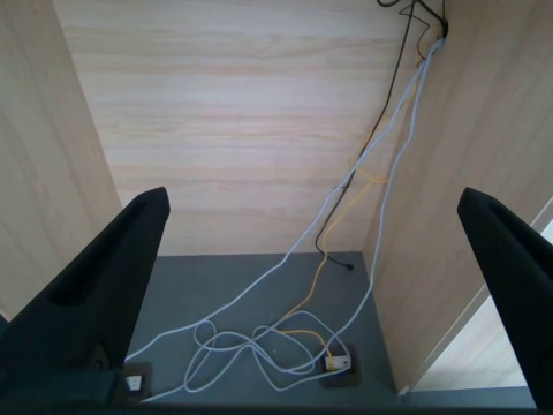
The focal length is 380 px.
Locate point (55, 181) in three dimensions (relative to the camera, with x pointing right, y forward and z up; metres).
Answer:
(-0.409, 0.740, 0.048)

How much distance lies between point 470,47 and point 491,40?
5.7 centimetres

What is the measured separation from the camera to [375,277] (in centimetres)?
117.0

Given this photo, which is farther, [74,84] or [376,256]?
[376,256]

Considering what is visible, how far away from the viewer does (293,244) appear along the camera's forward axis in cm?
126.2

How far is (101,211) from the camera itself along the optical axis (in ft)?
3.12

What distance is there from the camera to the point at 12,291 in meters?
0.62

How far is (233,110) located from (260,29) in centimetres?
19.2

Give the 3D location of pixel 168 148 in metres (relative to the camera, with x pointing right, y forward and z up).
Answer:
(-0.266, 0.979, 0.146)

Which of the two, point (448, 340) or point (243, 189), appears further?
point (243, 189)

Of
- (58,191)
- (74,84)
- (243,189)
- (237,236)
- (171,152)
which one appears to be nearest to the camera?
(58,191)

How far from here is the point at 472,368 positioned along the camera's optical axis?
0.86 meters

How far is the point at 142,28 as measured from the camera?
785mm

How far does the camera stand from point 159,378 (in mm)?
1018

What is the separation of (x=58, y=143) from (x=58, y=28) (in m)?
0.22

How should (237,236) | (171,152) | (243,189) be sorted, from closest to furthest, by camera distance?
(171,152) → (243,189) → (237,236)

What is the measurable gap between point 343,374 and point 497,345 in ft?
1.35

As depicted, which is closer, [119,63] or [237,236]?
[119,63]

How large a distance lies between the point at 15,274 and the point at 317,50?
2.264 feet

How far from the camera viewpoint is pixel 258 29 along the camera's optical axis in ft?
2.61

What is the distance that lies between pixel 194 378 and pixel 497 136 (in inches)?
35.28

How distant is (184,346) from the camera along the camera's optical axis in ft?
3.51

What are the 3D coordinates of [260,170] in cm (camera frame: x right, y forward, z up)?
(-4.0, 104.1, 9.8)
